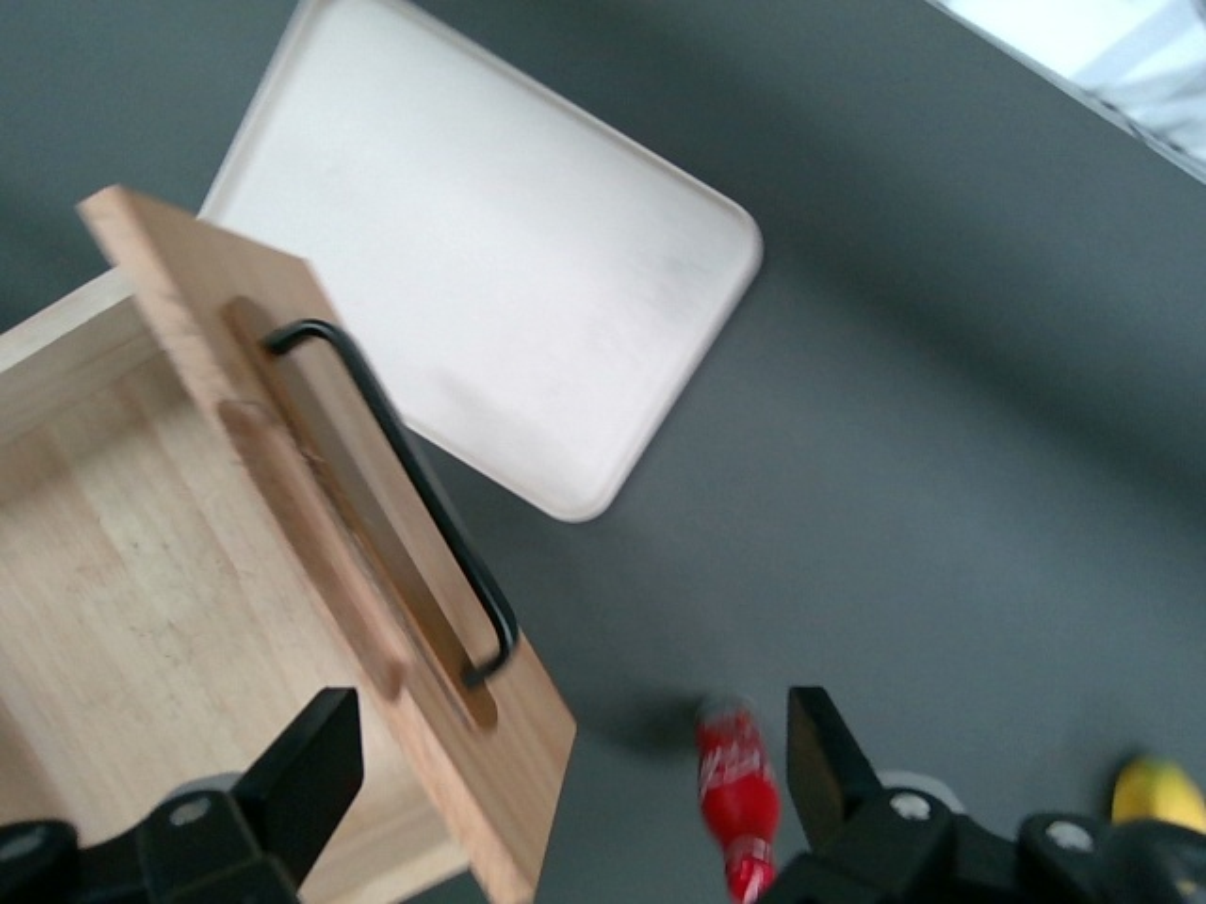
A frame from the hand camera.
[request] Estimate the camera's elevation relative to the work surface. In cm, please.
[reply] 55.4 centimeters
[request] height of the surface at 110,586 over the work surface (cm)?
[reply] 22.1 centimeters
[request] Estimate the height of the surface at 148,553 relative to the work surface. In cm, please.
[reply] 22.2 centimeters
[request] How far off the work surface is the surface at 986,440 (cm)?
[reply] 0.0 centimeters
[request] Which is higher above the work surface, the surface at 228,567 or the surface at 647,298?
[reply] the surface at 228,567
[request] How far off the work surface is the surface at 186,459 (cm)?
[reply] 22.2 centimeters
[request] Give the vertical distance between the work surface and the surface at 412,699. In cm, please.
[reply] 31.6 centimeters
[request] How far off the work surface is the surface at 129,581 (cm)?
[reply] 22.1 centimeters
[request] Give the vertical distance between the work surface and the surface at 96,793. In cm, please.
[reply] 22.3 centimeters
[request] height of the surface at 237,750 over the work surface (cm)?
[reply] 22.3 centimeters
